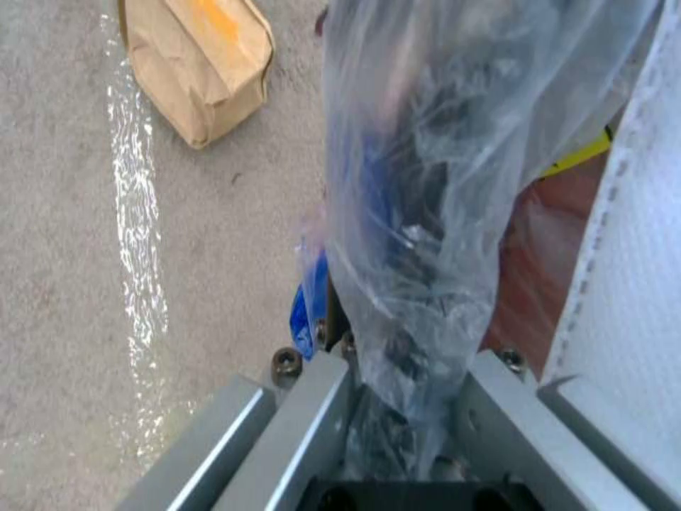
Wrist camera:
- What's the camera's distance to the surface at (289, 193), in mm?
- 431 mm
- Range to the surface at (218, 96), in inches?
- 13.4 in
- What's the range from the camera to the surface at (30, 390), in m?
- 0.357 m
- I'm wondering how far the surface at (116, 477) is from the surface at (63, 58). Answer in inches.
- 13.5 in
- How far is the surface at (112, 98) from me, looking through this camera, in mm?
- 373 mm
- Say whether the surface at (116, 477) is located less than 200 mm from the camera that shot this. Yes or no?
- No
